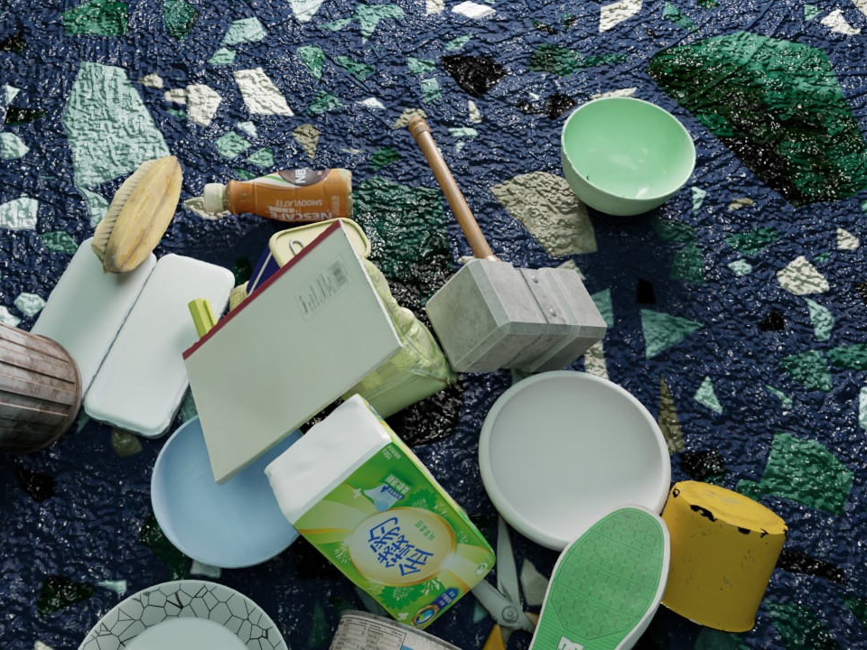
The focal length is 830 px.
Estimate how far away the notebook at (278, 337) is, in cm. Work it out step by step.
Endpoints: (199, 420), (370, 280)
Physical size ≈ 19.4 cm
Size in the image = √((370 - 199)² + (420 - 280)²) = 221 px
Depth = focal length · physical size / size in the image = 830 · 19.4 / 221 = 72.9 cm
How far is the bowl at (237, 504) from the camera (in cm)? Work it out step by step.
Endpoints: (199, 417), (199, 561)
Physical size ≈ 13.4 cm
Size in the image = 561 - 417 = 144 px
Depth = focal length · physical size / size in the image = 830 · 13.4 / 144 = 77.2 cm
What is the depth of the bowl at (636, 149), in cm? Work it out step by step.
Endpoints: (560, 156), (696, 156)
Physical size ≈ 15.7 cm
Size in the image = 696 - 560 = 136 px
Depth = focal length · physical size / size in the image = 830 · 15.7 / 136 = 95.8 cm
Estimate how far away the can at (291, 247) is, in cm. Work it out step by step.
Endpoints: (245, 284), (370, 245)
Physical size ≈ 13.5 cm
Size in the image = √((370 - 245)² + (284 - 245)²) = 131 px
Depth = focal length · physical size / size in the image = 830 · 13.5 / 131 = 85.5 cm
